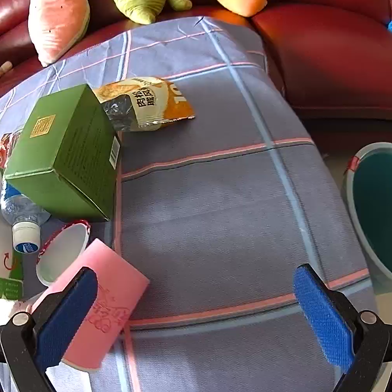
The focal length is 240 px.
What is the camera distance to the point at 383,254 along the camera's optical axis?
0.346 meters

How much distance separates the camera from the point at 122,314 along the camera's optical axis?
0.148m

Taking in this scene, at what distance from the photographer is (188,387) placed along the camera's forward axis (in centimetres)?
14.3

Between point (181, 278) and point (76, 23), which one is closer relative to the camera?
point (181, 278)

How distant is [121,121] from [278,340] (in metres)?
0.242

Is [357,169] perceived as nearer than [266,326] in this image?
No

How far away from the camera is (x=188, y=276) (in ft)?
0.616

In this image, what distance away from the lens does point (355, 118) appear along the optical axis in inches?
19.04

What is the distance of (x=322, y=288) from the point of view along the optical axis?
0.266 feet

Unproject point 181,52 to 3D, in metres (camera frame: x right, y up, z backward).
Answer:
(-0.025, 0.248, -0.361)

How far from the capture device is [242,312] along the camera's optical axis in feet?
0.549

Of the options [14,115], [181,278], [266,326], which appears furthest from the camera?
[14,115]

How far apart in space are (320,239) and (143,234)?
157 millimetres

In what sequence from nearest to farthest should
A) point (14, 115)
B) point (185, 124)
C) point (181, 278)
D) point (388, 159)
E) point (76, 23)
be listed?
point (181, 278) < point (185, 124) < point (388, 159) < point (14, 115) < point (76, 23)

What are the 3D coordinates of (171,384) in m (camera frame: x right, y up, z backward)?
(-0.020, -0.149, -0.145)

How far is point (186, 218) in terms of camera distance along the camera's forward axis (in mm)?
213

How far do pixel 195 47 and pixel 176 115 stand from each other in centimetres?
21.1

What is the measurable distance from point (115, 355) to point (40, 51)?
973mm

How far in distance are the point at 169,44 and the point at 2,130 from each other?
1.275 feet

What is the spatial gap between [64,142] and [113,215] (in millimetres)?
93

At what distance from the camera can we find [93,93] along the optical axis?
193 mm

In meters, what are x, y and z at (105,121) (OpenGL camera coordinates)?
(-0.089, 0.074, -0.218)

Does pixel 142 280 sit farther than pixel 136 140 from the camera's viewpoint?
No
